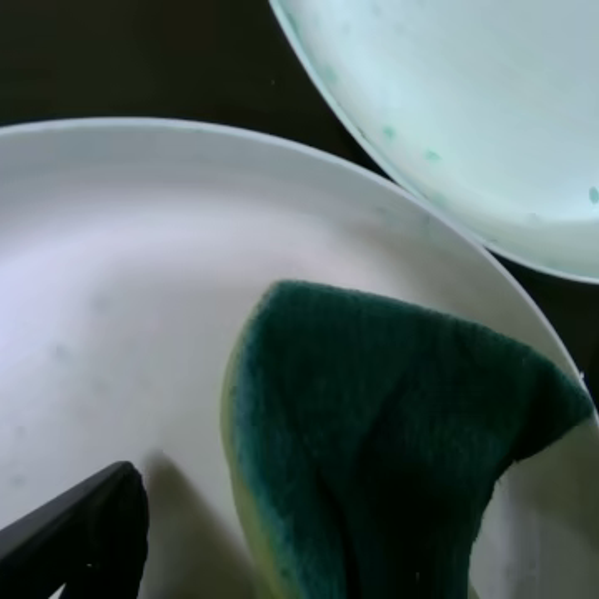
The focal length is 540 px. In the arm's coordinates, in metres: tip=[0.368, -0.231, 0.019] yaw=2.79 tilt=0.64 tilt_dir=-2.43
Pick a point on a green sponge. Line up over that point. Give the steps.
Green sponge: at (393, 401)
Spot straight below the gripper: (371, 492)
Offset right in the image ≈ -0.001 m
Offset up in the image ≈ 0.017 m
Image right, in the arm's axes = (cos(yaw), sin(yaw)) = (cos(2.79), sin(2.79)) = (-0.939, 0.344)
Image up, in the arm's axes = (-sin(yaw), cos(yaw)) = (-0.344, -0.939)
Move = offset right · image right + offset up · image up = -0.001 · (-0.939, 0.344) + 0.017 · (-0.344, -0.939) = (-0.005, -0.016) m
Goal = tip + move = (0.368, -0.231) + (-0.005, -0.016) = (0.363, -0.247) m
Distance to move = √((-0.005)² + (-0.016)²) = 0.017 m
Lined up already (within 0.02 m)? 0.017 < 0.02, so yes
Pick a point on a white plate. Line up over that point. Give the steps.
White plate: at (67, 248)
Spot straight below the gripper: (371, 492)
Offset right in the image ≈ -0.054 m
Offset up in the image ≈ 0.044 m
Image right, in the arm's axes = (cos(yaw), sin(yaw)) = (cos(2.79), sin(2.79)) = (-0.939, 0.344)
Image up, in the arm's axes = (-sin(yaw), cos(yaw)) = (-0.344, -0.939)
Move = offset right · image right + offset up · image up = -0.054 · (-0.939, 0.344) + 0.044 · (-0.344, -0.939) = (0.036, -0.060) m
Goal = tip + move = (0.368, -0.231) + (0.036, -0.060) = (0.404, -0.291) m
Distance to move = √(0.036² + (-0.060)²) = 0.070 m
Lined up already (within 0.02 m)? 0.070 ≥ 0.02, so no
